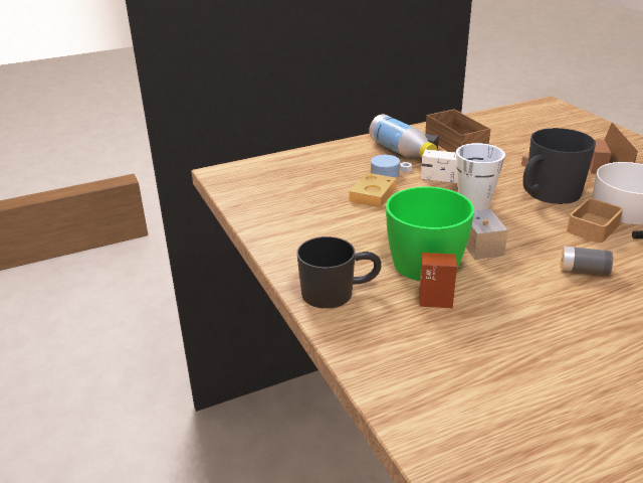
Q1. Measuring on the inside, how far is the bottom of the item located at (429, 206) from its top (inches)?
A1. 3.3

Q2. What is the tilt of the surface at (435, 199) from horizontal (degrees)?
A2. 87

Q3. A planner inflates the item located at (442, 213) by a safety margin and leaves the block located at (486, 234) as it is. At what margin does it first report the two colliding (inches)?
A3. 0.6

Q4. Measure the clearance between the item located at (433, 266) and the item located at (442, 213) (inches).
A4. 0.6

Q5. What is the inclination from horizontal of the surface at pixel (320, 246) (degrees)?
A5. 87

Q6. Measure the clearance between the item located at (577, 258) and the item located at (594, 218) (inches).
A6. 2.4

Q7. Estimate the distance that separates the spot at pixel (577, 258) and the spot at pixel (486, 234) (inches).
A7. 4.7

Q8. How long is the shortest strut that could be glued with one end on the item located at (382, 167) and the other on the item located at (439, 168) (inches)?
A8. 1.5

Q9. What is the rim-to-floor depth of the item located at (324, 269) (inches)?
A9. 2.2

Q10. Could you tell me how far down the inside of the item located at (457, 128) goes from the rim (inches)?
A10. 1.7

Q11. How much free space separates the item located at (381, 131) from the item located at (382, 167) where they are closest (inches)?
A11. 1.3

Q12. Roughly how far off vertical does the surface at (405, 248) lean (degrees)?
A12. 7

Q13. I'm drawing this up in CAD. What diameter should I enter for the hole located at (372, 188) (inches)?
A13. 1.1

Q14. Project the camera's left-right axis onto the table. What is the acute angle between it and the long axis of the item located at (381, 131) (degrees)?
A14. 55

